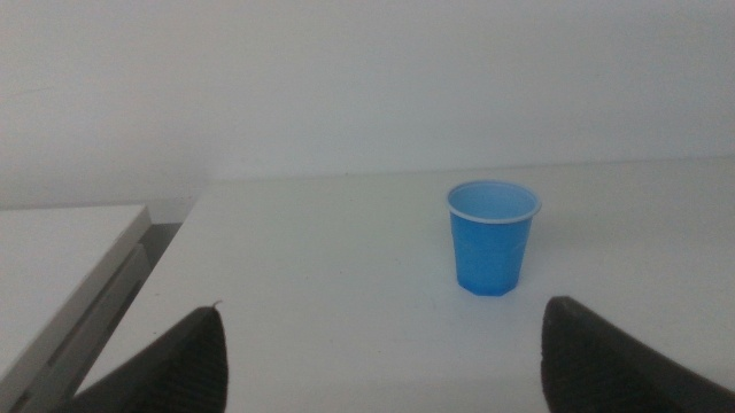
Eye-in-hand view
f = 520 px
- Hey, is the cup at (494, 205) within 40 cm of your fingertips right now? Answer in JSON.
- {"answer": true}
